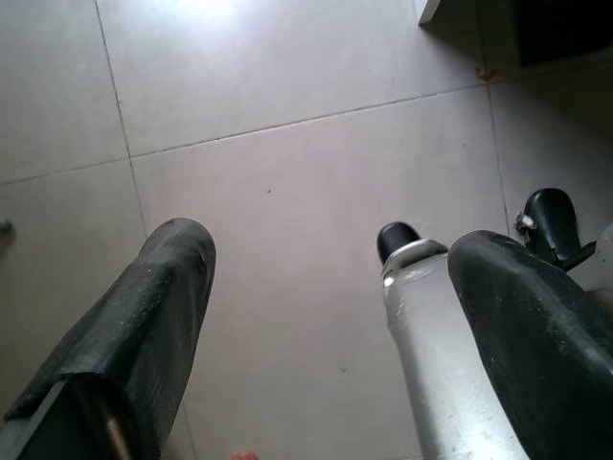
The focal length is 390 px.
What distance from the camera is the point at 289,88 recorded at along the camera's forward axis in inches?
24.61

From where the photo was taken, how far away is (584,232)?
23.98 inches

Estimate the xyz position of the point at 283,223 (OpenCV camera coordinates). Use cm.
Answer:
(-4.5, -0.9, 64.7)

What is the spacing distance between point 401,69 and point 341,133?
0.136 metres

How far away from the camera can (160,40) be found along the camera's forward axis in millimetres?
634

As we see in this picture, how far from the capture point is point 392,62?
0.609 meters

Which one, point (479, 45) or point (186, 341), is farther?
point (479, 45)

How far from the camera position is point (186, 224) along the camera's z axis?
9.8 centimetres

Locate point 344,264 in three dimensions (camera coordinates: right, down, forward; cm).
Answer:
(5.6, 5.7, 64.4)

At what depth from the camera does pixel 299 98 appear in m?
0.626

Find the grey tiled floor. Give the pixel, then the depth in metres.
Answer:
[286,172], 0.639 metres

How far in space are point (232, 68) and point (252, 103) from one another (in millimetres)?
64

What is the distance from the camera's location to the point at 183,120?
645 millimetres

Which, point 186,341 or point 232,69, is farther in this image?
point 232,69

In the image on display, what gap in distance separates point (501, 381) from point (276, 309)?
60.3 centimetres

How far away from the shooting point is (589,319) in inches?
2.37

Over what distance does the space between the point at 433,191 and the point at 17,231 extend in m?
0.723
